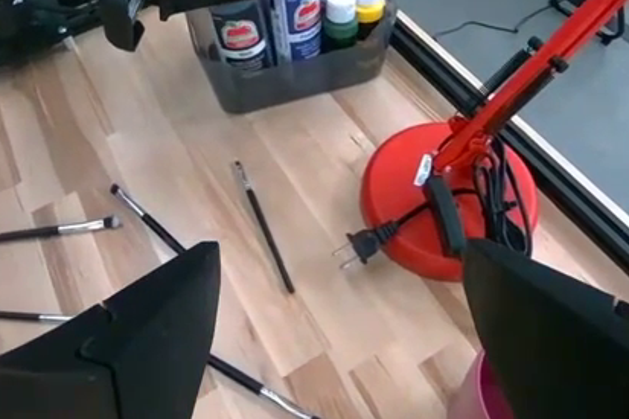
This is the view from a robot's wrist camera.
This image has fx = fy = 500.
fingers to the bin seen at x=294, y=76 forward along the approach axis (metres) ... 0.393
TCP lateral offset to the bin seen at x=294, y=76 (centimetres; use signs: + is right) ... -2.0
